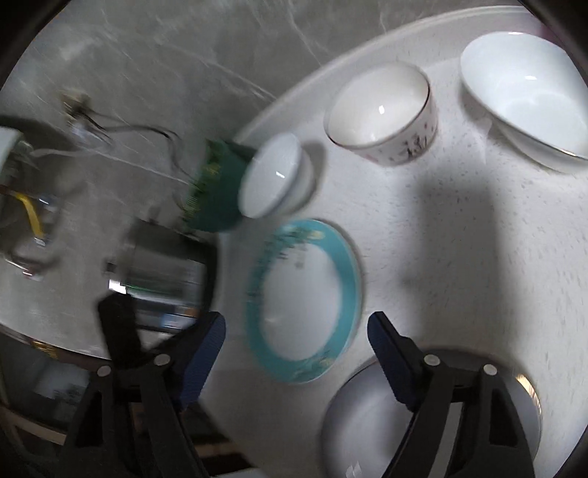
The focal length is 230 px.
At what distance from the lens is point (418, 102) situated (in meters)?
0.16

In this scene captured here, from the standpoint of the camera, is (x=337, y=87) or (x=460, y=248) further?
(x=337, y=87)

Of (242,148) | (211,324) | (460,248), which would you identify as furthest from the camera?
(242,148)

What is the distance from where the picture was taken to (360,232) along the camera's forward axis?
7.77 inches

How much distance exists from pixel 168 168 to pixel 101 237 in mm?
259

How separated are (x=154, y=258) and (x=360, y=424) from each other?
0.36 meters

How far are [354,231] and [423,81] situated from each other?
0.518ft

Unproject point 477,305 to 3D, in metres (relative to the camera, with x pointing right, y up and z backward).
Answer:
(0.119, -0.034, -0.107)

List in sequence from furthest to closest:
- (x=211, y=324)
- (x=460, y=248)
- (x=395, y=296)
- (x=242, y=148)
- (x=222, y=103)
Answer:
(x=242, y=148) → (x=222, y=103) → (x=395, y=296) → (x=460, y=248) → (x=211, y=324)

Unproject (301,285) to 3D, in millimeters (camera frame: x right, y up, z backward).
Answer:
(8, -34, -237)

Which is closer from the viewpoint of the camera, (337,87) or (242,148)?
(337,87)

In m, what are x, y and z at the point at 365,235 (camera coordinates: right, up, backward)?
(0.063, 0.016, -0.192)

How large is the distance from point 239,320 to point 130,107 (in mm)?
422

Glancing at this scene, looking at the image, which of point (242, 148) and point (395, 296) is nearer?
point (395, 296)

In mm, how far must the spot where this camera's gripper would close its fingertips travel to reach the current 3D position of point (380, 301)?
76

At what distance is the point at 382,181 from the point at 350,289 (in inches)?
4.05

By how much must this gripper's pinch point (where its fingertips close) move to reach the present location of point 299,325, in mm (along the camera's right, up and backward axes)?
(5, -38, -95)

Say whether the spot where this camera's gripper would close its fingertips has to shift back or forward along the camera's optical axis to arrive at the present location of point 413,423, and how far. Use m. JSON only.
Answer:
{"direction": "back", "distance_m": 0.087}

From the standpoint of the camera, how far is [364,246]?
0.623 feet

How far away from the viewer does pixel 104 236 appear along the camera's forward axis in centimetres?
42.9

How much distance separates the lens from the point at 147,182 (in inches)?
19.12

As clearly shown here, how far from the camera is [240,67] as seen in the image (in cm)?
21.9

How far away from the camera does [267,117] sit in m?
0.31

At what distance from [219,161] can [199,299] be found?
231 mm

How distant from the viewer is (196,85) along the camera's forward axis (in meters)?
0.24

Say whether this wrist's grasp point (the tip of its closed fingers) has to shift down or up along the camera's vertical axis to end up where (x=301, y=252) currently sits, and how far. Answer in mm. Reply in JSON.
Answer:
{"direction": "up", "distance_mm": 37}

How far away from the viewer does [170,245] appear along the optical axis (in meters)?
0.35
